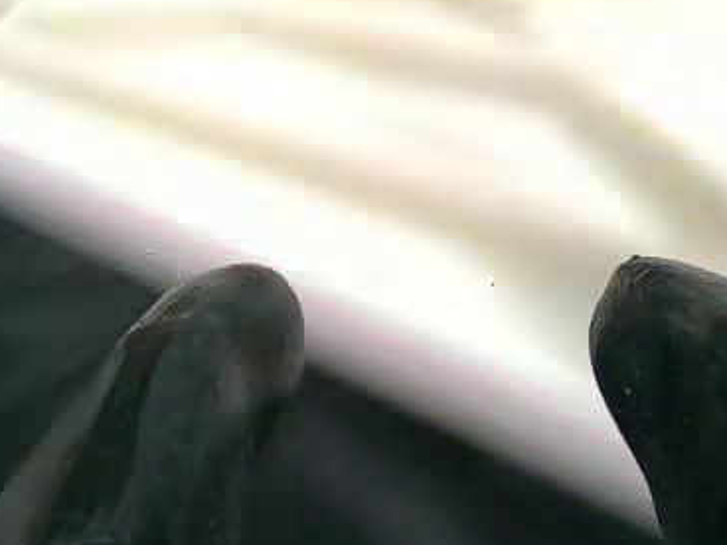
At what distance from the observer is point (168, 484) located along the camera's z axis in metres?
0.063

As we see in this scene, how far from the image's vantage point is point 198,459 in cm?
6.7

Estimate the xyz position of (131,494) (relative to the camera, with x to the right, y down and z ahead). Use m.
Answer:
(-0.017, 0.016, 0.060)

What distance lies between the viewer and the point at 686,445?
0.075 metres

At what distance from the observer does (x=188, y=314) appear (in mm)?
79

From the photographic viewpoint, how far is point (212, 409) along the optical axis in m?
0.071

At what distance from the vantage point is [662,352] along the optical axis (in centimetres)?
8.0

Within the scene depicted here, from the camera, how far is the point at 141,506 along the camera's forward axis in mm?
60

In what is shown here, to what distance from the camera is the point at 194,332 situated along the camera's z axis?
3.01 inches

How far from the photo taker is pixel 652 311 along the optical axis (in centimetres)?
8.3
